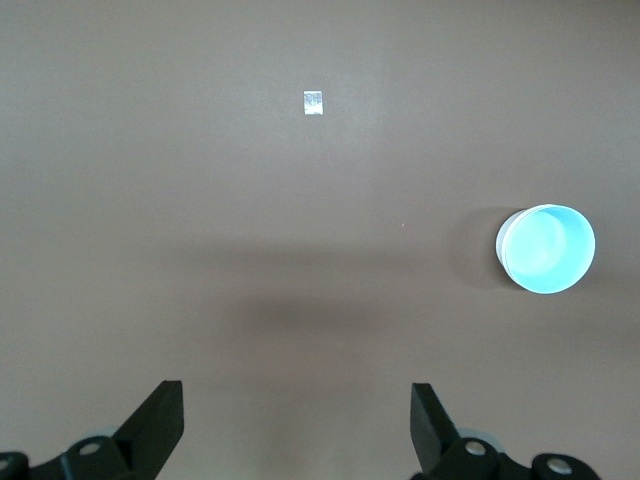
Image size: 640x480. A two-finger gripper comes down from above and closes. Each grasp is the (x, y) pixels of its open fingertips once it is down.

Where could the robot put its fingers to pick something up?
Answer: [[548, 225], [559, 199]]

